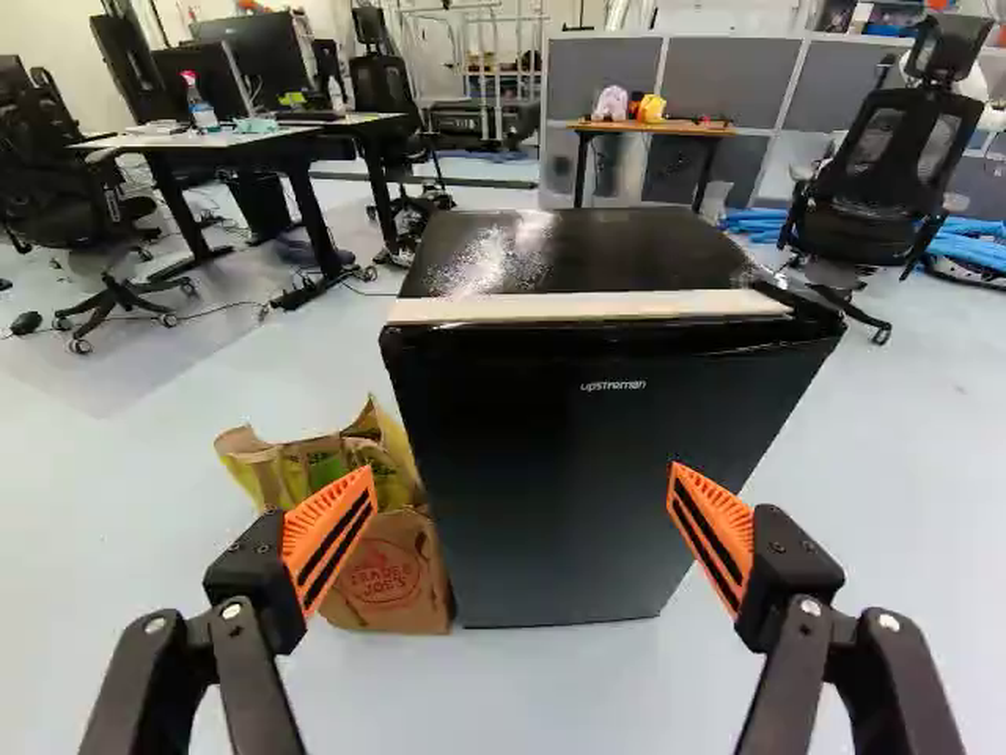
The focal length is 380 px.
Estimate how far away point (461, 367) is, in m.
0.368
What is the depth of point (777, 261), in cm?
241.1
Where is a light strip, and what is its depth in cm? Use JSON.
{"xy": [596, 304], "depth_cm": 39.5}
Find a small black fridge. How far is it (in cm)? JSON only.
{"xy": [580, 456], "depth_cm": 46.5}
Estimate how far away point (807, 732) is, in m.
0.077
